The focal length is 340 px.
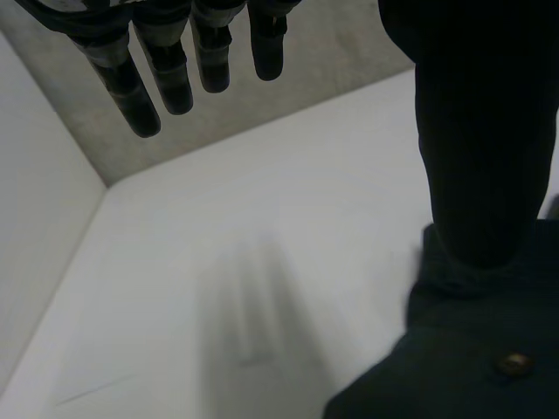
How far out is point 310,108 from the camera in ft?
2.512

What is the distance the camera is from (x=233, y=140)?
2.412ft

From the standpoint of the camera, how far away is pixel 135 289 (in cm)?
40.6

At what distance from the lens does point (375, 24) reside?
70.9 centimetres

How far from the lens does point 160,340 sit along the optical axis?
0.323m

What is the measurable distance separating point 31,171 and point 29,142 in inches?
2.31

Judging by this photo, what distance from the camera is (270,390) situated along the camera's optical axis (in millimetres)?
248

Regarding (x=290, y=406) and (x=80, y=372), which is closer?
(x=290, y=406)

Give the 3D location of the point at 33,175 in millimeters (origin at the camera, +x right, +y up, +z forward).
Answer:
(-381, 56, 525)

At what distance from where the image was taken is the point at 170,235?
1.591 feet

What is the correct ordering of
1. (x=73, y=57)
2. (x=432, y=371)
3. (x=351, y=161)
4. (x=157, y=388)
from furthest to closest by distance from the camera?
1. (x=73, y=57)
2. (x=351, y=161)
3. (x=157, y=388)
4. (x=432, y=371)

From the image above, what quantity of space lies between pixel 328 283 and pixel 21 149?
20.15 inches

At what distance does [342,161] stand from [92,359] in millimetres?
391

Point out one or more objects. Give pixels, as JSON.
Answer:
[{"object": "shorts", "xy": [454, 359]}, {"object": "button", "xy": [514, 361]}]

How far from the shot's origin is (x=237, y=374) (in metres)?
0.267

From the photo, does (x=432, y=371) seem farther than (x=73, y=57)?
No

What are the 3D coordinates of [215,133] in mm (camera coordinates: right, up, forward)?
(-143, 175, 754)

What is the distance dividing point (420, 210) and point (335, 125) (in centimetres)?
32.1
